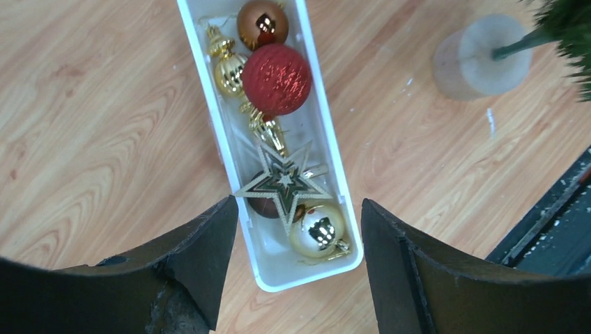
Relative to the camera, the gold drop ornament at pixel [228, 69] sits at a depth of 0.265 m.
The span of the red glitter ball at pixel [276, 73] from edge to edge is 0.054 m.
Seen from the camera, of the white tray and the red glitter ball at pixel [276, 73] the further one is the white tray.
